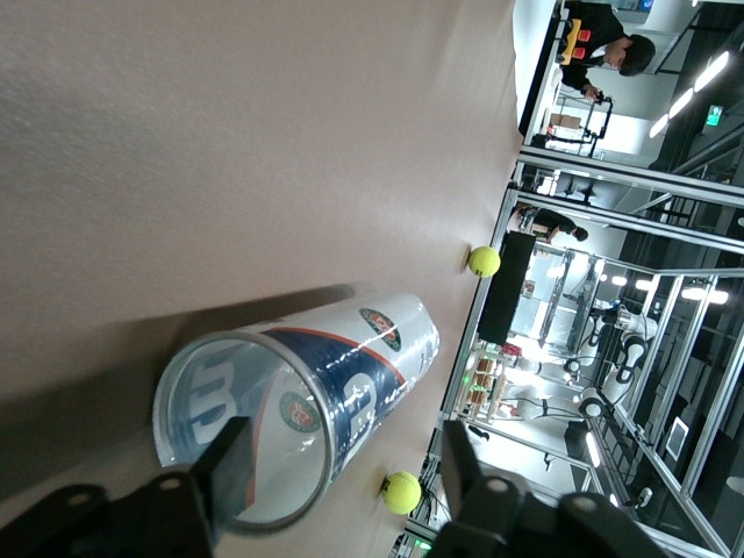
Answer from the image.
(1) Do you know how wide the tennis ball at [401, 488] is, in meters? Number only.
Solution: 0.065
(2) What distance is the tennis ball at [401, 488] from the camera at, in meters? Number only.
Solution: 0.753
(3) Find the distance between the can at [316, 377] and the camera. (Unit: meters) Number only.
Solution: 0.165
